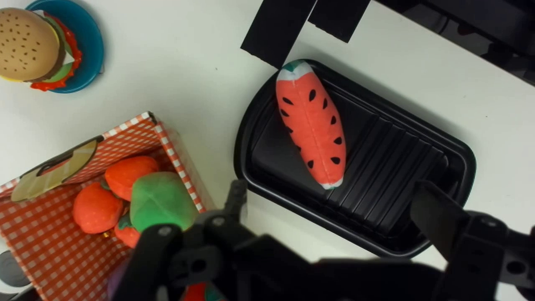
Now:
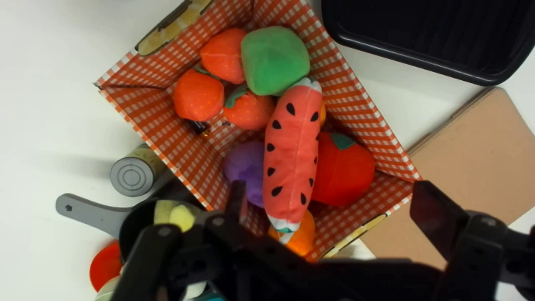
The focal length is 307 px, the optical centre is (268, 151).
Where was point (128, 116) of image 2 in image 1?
[1, 233]
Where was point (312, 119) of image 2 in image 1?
hidden
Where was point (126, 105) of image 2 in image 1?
[5, 220]
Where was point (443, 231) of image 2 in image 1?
on the gripper
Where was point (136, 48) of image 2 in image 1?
[20, 177]
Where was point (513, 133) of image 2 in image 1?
out of view
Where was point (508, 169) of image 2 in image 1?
out of view
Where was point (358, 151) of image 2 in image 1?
out of view
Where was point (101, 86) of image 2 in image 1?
out of view
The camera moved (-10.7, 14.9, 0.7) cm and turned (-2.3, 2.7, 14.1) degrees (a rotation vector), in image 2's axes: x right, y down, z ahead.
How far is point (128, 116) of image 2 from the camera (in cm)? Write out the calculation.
Same point in image 1: (1, 233)
Lens distortion: small
With the camera's turn undone = (1, 233) rotated by (2.3, -2.7, -14.1) degrees = (7, 289)
Shift in y = 289 − 116 = 173 px
Pixels from centre = 289 − 151 = 138 px
Depth = (focal length × move down − pixels from centre × move ahead) / shift = (307 × 14.9 − 138 × 0.7) / 173 = (4574.3 − 96.6) / 173 = 4477.7 / 173 = 25.9 cm
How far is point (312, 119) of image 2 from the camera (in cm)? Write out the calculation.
Same point in image 1: hidden, so can't triangulate
Depth ≈ 26.4 cm
